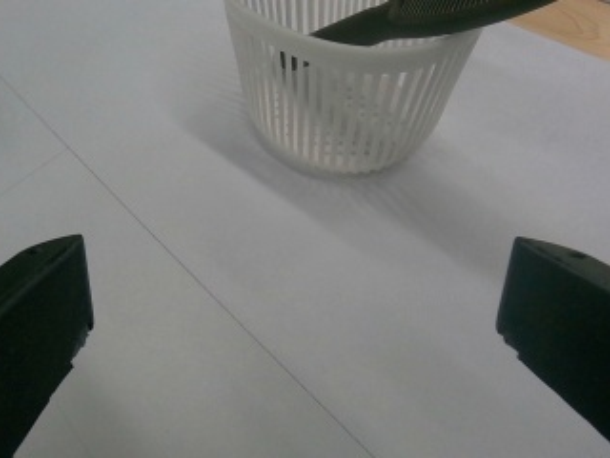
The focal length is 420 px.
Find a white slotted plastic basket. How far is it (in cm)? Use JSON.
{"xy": [351, 102], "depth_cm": 19.8}
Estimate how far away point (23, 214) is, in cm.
26.5
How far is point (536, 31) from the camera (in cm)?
32.9
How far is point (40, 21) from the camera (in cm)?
37.5
